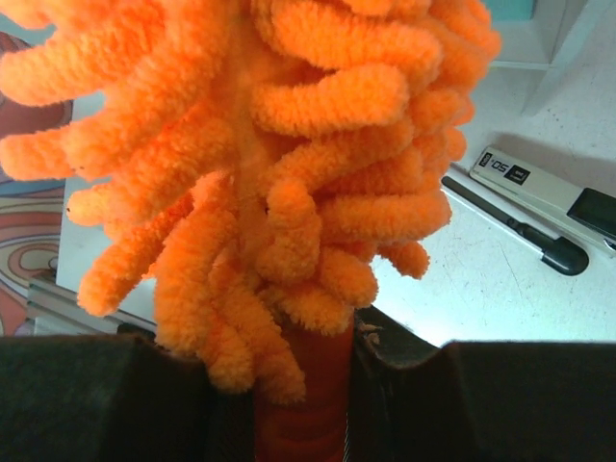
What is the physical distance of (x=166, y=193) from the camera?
2.45 inches

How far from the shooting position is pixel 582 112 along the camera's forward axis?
1.078ft

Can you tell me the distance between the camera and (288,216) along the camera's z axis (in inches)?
2.64

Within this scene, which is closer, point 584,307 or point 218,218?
point 218,218

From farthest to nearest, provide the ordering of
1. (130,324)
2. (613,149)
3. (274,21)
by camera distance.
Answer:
(130,324) → (613,149) → (274,21)

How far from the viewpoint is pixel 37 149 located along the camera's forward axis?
60 mm

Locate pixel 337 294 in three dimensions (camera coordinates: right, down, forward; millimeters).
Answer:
(6, 11, 73)

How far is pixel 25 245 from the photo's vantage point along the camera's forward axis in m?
0.615

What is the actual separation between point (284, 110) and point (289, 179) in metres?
0.012

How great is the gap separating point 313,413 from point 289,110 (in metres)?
0.062

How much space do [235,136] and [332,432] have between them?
0.067 meters

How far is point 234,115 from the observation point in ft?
0.217

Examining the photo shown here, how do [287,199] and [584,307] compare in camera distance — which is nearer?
[287,199]

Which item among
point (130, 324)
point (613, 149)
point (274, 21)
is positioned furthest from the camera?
point (130, 324)

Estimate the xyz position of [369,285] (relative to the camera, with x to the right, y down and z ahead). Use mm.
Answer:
(12, 10, 73)

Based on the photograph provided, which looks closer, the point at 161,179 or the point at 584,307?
the point at 161,179

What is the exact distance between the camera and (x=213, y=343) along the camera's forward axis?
0.063 m

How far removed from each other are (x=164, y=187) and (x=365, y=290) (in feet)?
0.132

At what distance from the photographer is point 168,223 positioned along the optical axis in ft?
0.244

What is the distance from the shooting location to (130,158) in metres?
0.061

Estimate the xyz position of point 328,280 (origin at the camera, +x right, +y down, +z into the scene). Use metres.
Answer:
(0.004, 0.009, 0.074)

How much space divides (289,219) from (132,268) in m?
0.031

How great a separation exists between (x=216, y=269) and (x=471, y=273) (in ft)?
1.132
